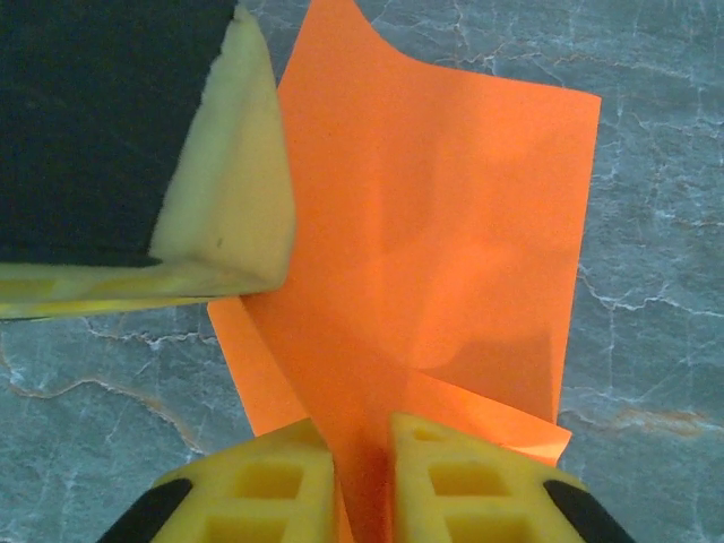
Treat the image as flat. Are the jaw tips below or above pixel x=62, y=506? above
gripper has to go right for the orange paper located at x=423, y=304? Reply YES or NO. YES
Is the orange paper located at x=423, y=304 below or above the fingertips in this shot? above
